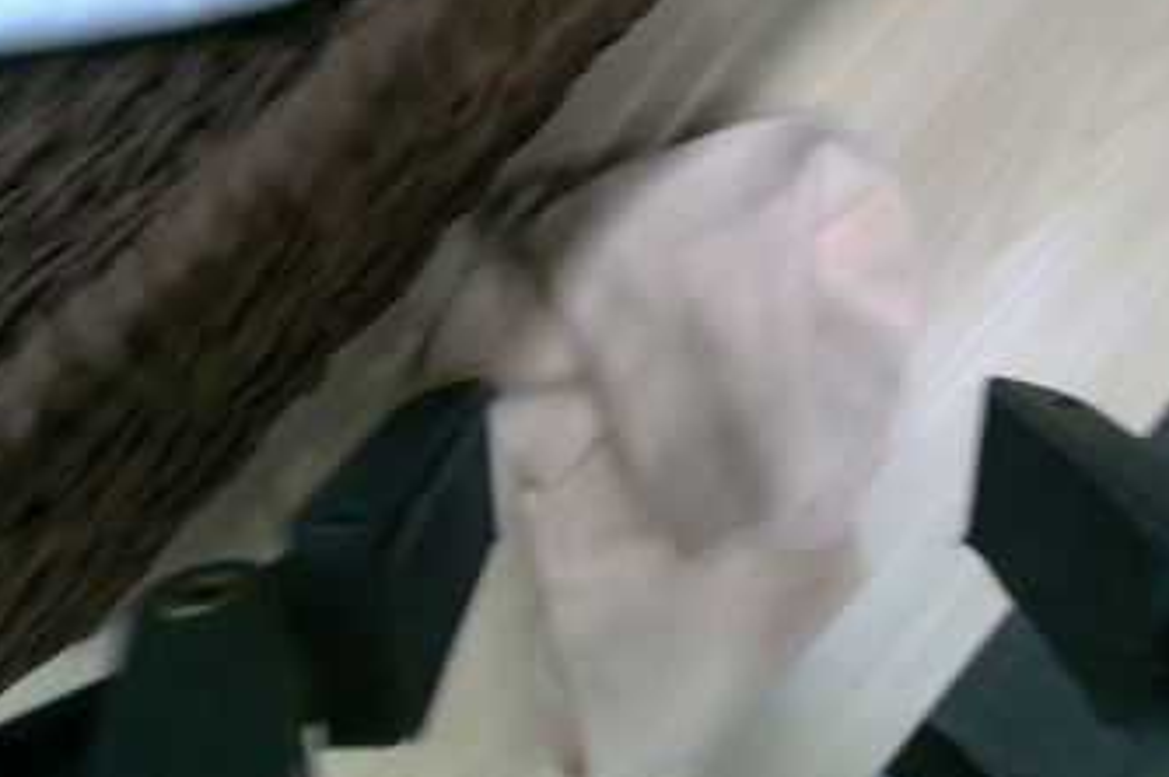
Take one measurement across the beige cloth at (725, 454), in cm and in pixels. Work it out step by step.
Actual size ≈ 13.3 cm
Endpoints: (624, 165), (796, 657)
Apparent size = √((796 − 624)² + (657 − 165)²) = 521 px
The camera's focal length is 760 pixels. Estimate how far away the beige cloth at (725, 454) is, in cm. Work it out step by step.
Depth = focal length × actual size / apparent size = 760 × 13.3 / 521 = 19.4 cm
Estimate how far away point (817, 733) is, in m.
0.205
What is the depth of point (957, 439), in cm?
20.6
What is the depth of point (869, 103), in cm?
19.4
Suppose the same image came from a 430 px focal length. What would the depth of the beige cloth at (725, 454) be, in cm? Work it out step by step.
Depth = focal length × actual size / apparent size = 430 × 13.3 / 521 = 11.0 cm
